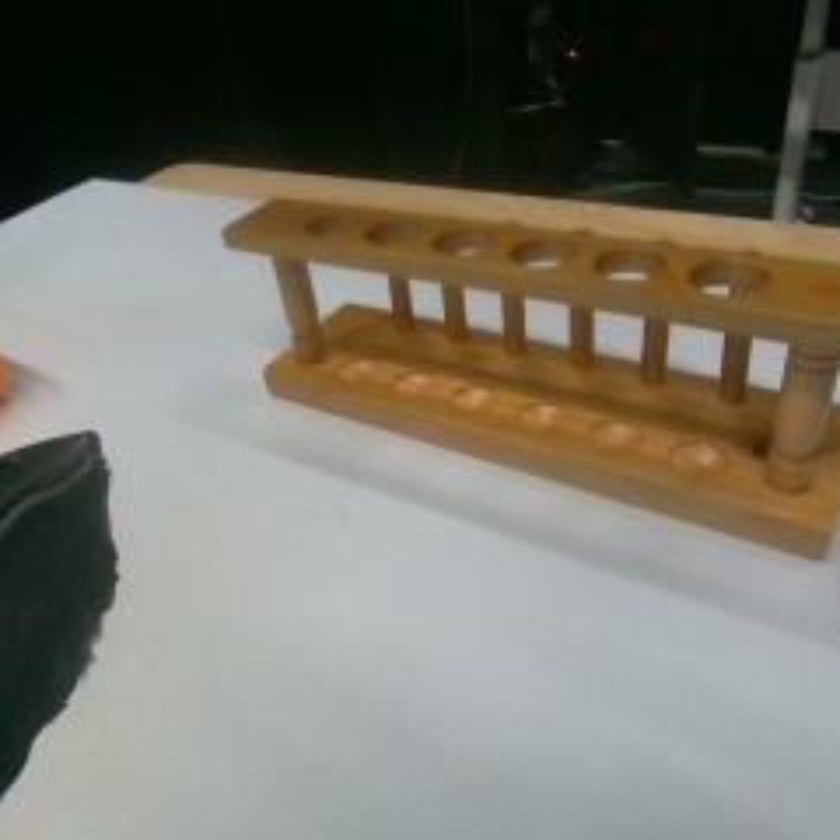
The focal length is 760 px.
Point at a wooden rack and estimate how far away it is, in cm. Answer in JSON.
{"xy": [715, 449], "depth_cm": 27.0}
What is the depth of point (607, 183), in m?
2.060
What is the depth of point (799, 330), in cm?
20.5
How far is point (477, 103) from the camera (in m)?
1.570
